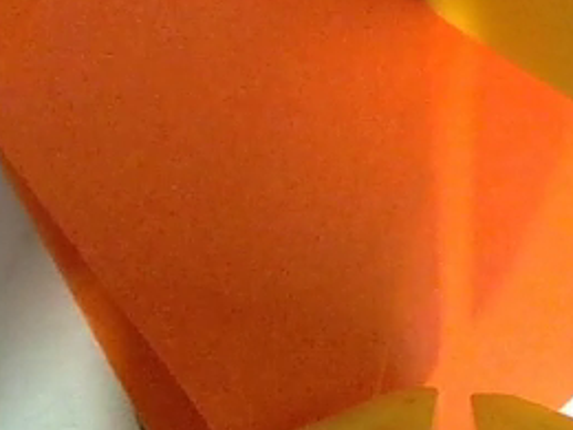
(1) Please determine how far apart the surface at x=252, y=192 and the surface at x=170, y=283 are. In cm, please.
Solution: That's roughly 1.1 centimeters.
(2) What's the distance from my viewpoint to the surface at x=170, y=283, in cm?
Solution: It's 8.6 centimeters away.
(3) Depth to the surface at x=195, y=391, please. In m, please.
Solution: 0.088 meters or so.
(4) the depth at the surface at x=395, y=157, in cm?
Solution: Roughly 9.5 centimeters.
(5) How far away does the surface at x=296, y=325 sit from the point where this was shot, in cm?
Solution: Roughly 9.2 centimeters.
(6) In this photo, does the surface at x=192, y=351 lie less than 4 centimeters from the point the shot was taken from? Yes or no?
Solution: No.
